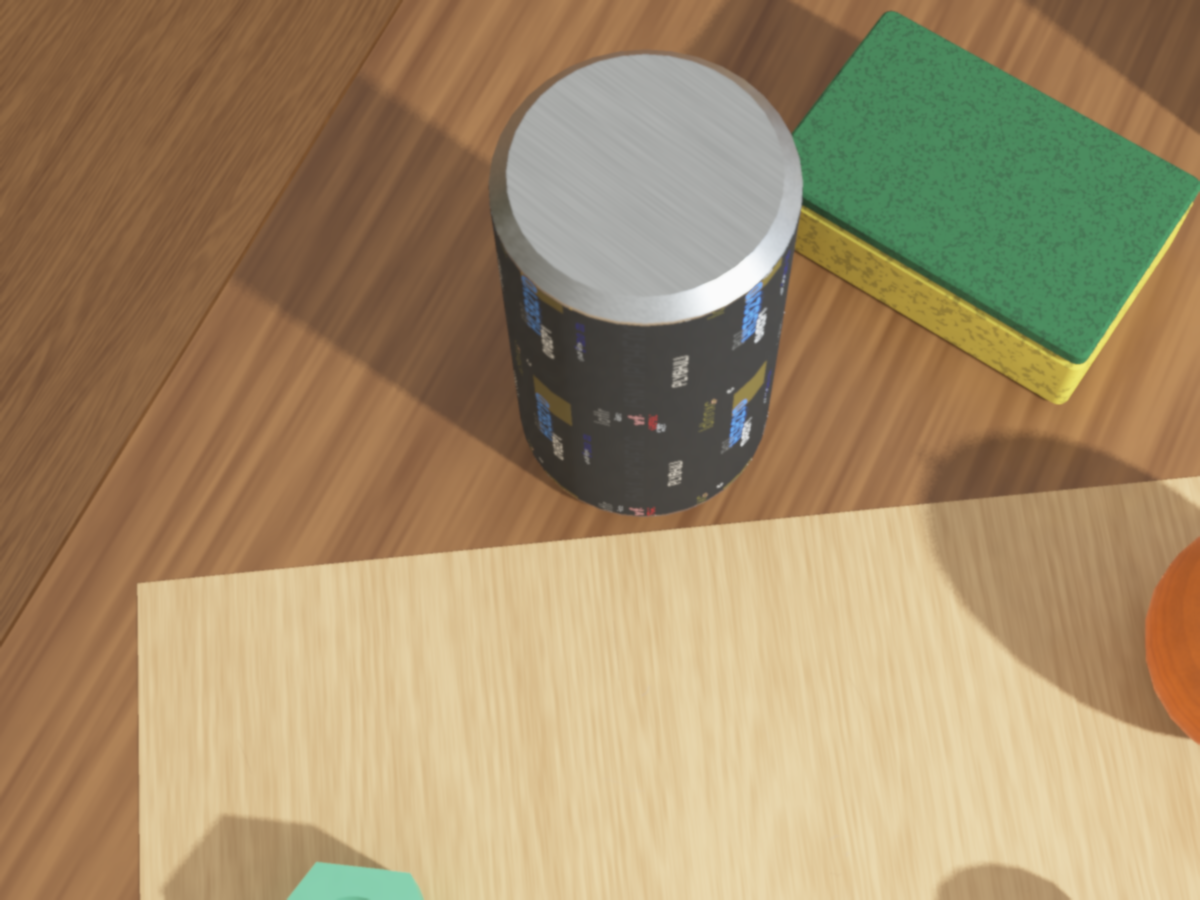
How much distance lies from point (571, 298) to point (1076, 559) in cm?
17.4

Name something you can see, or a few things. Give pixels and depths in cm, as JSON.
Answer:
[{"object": "sponge", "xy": [981, 204], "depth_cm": 49.5}]

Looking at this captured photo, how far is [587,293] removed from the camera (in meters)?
0.387

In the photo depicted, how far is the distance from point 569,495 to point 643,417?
0.073 m

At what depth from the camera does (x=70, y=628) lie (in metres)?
0.489

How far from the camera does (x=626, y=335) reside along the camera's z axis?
1.291ft

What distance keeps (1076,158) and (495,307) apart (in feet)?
0.524

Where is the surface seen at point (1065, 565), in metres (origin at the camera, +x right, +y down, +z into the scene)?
(0.120, 0.030, 0.490)

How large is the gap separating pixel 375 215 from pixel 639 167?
0.504 feet

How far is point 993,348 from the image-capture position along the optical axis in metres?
0.501

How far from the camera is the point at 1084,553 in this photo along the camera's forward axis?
0.491m

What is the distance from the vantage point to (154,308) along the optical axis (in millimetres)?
1515

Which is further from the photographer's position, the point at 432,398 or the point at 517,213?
the point at 432,398

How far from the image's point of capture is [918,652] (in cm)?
48.2

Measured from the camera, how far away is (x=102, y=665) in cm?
48.5

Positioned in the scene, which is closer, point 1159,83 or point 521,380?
point 521,380

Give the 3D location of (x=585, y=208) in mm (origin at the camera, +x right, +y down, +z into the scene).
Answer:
(-3, -50, 393)

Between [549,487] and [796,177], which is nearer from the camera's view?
[796,177]
